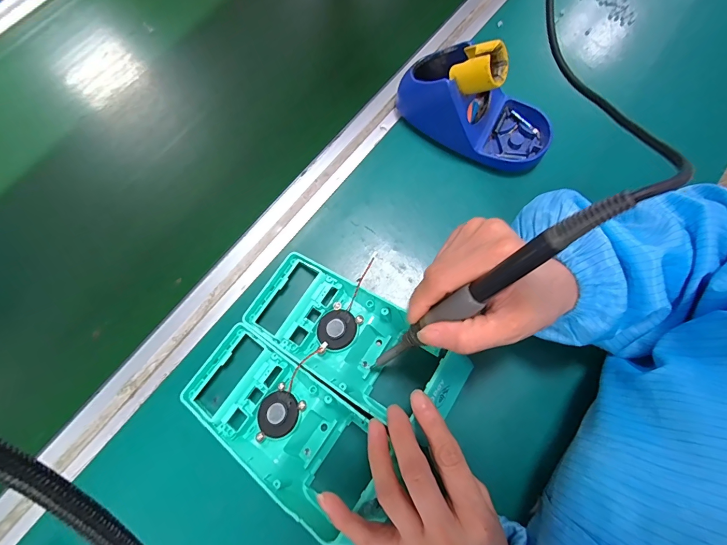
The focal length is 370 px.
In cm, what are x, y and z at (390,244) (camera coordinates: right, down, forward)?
(2.6, -2.7, 35.6)

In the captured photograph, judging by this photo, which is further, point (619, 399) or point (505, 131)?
point (505, 131)

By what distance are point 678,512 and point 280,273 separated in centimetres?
30.5

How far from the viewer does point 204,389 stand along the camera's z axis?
316mm

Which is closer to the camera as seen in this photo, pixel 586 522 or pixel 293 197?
pixel 586 522

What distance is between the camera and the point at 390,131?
1.303 ft

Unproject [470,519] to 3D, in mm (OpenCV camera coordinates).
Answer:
(64, 148, 222)

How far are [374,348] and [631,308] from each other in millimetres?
192

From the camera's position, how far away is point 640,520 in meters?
0.189

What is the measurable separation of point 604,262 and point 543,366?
128 mm

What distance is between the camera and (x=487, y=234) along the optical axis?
0.220 meters

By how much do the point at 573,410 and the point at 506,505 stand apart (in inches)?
3.88

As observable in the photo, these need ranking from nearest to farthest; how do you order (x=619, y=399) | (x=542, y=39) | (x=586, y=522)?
(x=586, y=522), (x=619, y=399), (x=542, y=39)

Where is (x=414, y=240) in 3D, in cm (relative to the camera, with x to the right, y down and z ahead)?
(5.0, -3.2, 35.8)

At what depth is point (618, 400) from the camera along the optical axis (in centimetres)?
24.2

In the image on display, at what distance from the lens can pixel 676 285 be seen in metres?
0.266

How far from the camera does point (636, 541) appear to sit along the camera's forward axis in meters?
0.186

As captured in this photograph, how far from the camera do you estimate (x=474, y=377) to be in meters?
0.339

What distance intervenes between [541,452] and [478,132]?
0.975ft

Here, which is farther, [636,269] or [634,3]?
[634,3]

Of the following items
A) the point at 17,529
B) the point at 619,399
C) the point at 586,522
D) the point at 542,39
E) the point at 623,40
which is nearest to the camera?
the point at 586,522

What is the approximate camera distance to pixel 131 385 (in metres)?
0.323

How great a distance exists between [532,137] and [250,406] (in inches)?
14.70
